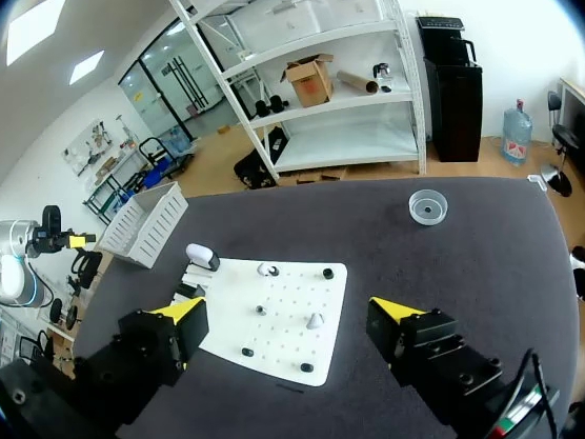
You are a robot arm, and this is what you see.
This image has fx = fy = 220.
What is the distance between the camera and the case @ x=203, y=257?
I'd estimate 335mm.

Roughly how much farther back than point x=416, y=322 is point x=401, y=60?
1075mm.

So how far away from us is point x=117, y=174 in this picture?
Point x=117, y=174 sits about 3153mm away.

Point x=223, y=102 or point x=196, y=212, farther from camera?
The farther one is point x=223, y=102.

